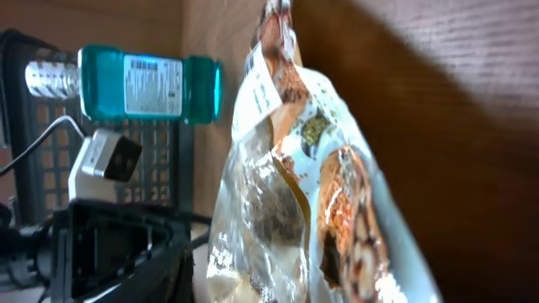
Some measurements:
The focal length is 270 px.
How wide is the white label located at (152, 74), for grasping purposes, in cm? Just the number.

5.3

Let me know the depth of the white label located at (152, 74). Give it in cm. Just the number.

26.9

